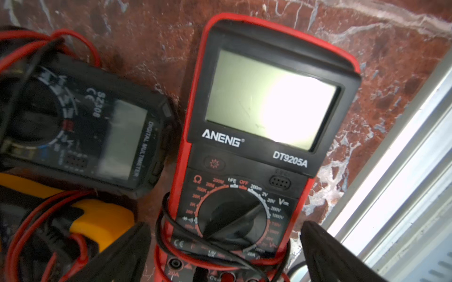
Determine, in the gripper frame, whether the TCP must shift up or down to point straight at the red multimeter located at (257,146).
up
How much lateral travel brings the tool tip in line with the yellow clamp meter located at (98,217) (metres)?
left 0.089m
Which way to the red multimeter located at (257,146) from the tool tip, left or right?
right
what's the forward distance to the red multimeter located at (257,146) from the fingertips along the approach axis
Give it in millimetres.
16mm
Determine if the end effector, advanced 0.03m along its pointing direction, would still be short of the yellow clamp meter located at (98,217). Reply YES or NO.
NO
